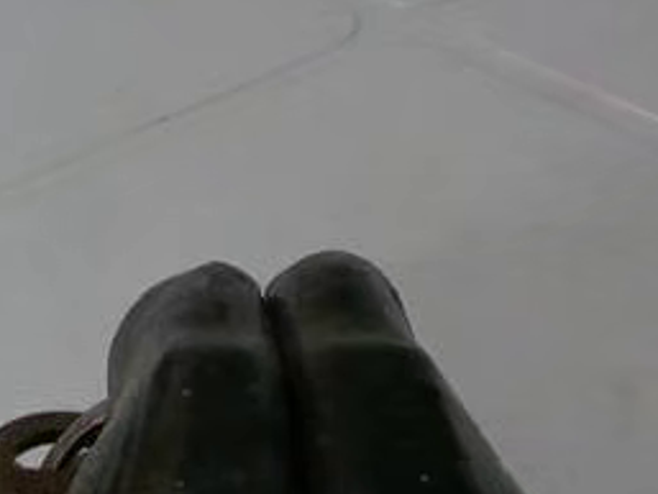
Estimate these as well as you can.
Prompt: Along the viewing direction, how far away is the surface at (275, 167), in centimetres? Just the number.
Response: 15.4

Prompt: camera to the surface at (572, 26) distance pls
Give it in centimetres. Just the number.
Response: 17.3

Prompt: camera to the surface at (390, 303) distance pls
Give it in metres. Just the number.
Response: 0.103

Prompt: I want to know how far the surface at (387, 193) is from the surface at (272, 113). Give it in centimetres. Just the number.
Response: 2.8

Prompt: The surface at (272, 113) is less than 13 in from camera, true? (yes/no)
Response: Yes

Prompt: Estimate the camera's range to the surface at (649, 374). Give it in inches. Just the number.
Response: 4.8

